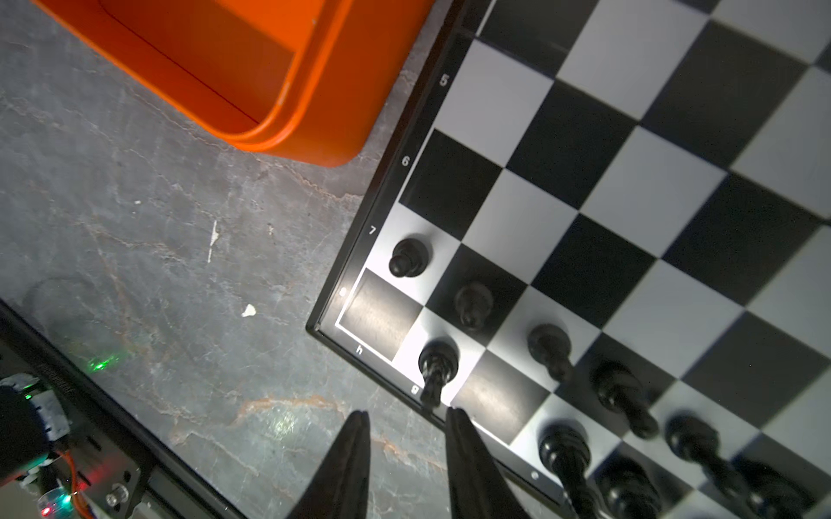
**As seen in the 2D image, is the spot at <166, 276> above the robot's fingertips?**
yes

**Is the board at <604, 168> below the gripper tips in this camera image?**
no

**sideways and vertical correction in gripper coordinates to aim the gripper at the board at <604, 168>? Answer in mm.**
right 72; up 67

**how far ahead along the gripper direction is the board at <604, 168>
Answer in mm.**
44

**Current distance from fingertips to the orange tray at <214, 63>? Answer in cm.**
18.2

